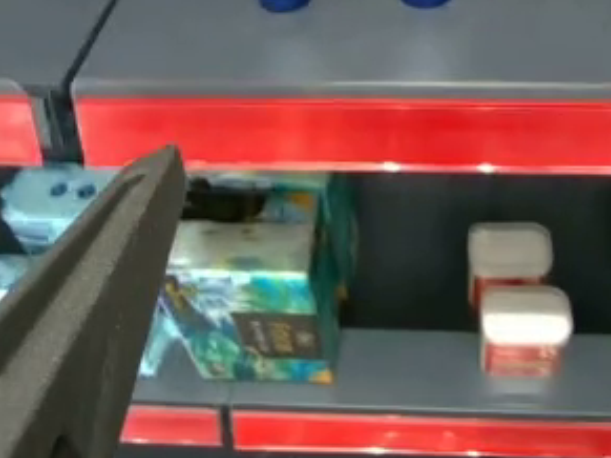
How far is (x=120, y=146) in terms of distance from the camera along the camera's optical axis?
0.42 m

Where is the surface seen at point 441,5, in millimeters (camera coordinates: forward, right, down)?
(417, 85, -139)

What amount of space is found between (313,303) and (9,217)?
381mm

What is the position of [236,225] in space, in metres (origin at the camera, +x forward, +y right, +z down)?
(0.652, -0.062, -0.004)

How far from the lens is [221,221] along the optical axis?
2.162 ft

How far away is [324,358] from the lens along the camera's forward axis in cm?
73.2

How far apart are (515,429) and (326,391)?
0.20 meters

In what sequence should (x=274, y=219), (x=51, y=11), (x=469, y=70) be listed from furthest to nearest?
1. (x=274, y=219)
2. (x=51, y=11)
3. (x=469, y=70)

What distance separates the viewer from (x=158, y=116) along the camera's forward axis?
0.41 m

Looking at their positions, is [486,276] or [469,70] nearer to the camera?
[469,70]

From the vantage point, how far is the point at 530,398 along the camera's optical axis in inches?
27.86

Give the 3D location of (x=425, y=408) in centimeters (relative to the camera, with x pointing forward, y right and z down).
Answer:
(71.8, 12.5, 18.7)

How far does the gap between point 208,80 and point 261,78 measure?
0.03 meters

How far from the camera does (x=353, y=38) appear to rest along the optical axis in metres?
0.41

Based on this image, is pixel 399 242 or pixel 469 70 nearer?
pixel 469 70

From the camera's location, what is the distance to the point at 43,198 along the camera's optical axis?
2.705ft

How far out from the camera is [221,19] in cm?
43.6

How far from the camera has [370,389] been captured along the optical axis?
2.480 feet

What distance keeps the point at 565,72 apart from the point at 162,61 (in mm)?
231

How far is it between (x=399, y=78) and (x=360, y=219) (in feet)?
1.52

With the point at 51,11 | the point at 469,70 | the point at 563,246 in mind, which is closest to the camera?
the point at 469,70

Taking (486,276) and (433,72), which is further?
(486,276)
